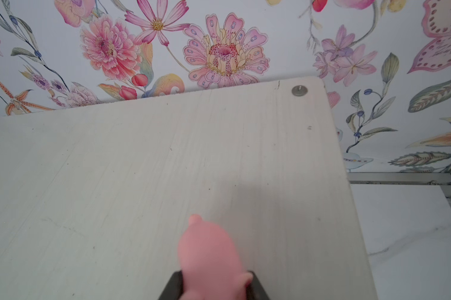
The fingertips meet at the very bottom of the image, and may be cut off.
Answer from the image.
* **the top board @ <118, 200> left-right offset from the jaws (cm; use signs: + is left):** +7.2
* **TCP correction for the tiny pink pig @ <210, 262> (cm; positive means left and up):** +0.1, +1.6
* **remaining stroke from fingertips to the top board @ <118, 200> (cm):** 6.4
